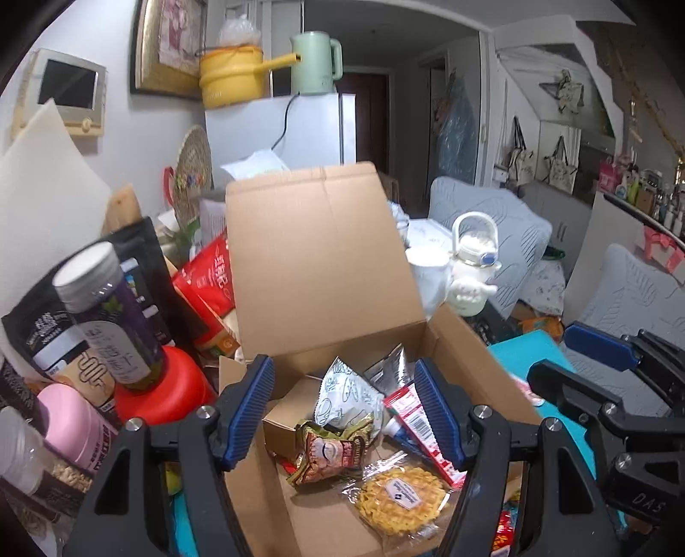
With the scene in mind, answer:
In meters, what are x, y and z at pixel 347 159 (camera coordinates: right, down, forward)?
(0.020, -0.452, 0.831)

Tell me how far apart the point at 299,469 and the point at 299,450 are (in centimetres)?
2.2

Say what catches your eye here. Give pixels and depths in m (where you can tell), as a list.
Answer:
- red tub (171, 386): 0.179 m
- silver sachet (388, 369): 0.323 m
- white illustrated pouch (347, 396): 0.262 m
- green-and-red peanut pouch (330, 452): 0.200 m
- purple-labelled jar (109, 317)

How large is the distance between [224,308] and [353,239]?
21.4 cm

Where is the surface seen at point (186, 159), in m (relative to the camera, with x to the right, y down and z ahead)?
(-0.301, -0.253, 0.398)

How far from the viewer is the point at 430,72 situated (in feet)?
6.729

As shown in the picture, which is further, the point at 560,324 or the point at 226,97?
the point at 560,324

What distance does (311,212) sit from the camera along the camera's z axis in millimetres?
338

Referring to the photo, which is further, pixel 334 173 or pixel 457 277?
pixel 457 277

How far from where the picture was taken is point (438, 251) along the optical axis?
16.99 inches

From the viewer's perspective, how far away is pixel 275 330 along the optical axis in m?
0.288

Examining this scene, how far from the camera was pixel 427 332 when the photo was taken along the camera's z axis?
332mm

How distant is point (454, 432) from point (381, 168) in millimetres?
3928

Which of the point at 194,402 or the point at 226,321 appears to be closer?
the point at 194,402

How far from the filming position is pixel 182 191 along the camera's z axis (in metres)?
0.411

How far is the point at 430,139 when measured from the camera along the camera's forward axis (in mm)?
2441

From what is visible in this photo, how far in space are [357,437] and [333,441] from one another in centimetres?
2.6

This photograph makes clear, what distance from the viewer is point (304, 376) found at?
0.313m
